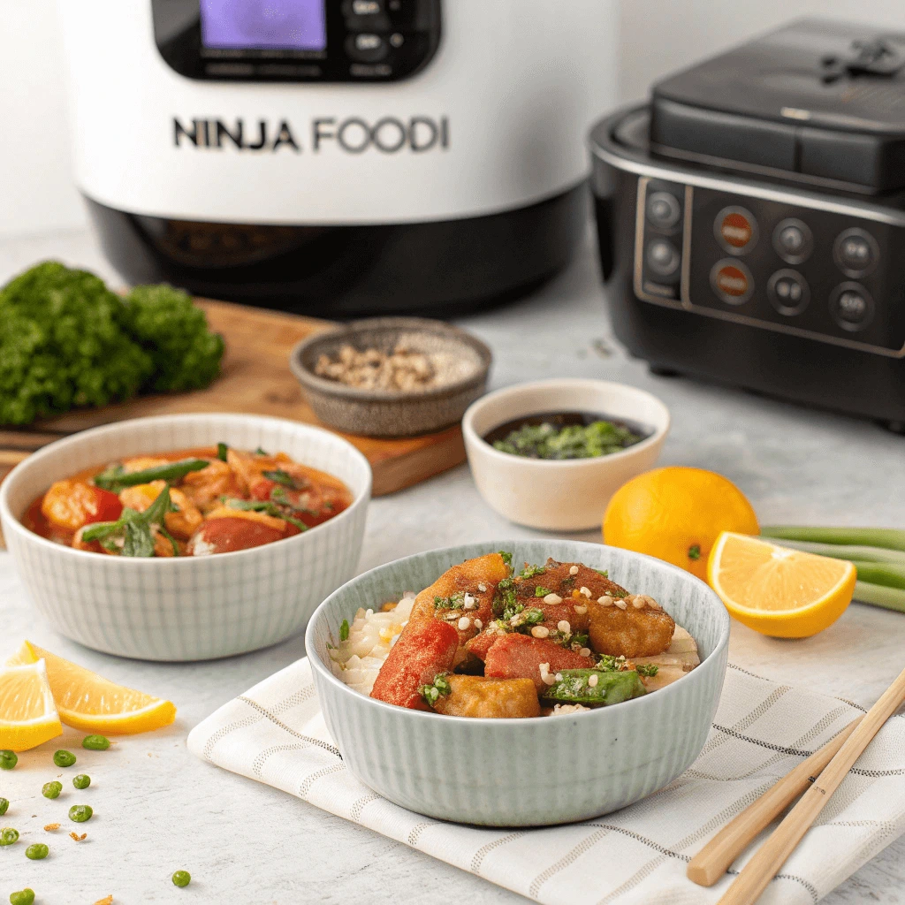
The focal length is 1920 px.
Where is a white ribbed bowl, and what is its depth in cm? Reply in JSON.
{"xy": [526, 747], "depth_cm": 62.8}
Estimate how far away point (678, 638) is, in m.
0.694
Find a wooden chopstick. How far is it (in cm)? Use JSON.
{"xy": [761, 815], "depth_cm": 64.7}
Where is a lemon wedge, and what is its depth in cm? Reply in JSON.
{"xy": [96, 696], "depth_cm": 73.2}
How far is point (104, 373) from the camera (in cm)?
96.7
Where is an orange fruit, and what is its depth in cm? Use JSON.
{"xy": [676, 516], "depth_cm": 80.5}
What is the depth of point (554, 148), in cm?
108.3
